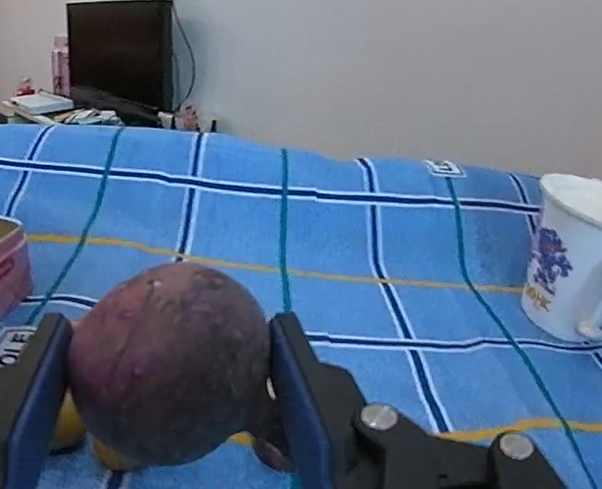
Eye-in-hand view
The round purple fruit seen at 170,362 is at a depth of 9.2 cm.
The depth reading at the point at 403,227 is 39.8 cm.
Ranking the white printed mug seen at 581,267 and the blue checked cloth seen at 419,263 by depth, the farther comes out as the blue checked cloth.
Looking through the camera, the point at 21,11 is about 253.7 cm away.
